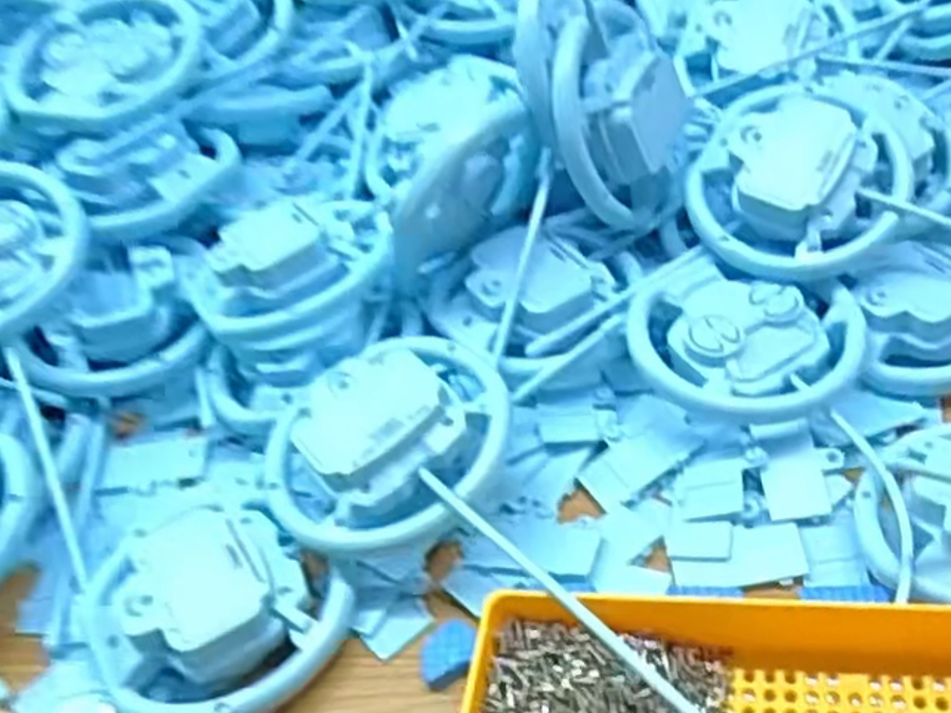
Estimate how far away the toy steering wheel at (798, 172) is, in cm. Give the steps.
Endpoints: (683, 184), (914, 184)
Real span ≈ 10.9 cm
Span in pixels = 914 − 683 = 231 px
Focal length ≈ 970 px
Distance = focal length × real span / span in pixels = 970 × 10.9 / 231 = 45.8 cm
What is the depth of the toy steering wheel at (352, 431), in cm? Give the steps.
Endpoints: (267, 443), (506, 443)
Real span ≈ 9.6 cm
Span in pixels = 506 − 267 = 239 px
Distance = focal length × real span / span in pixels = 970 × 9.6 / 239 = 39.0 cm
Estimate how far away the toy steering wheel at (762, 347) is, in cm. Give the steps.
Endpoints: (624, 322), (866, 362)
Real span ≈ 11.0 cm
Span in pixels = √((866 − 624)² + (362 − 322)²) = 245 px
Distance = focal length × real span / span in pixels = 970 × 11.0 / 245 = 43.6 cm
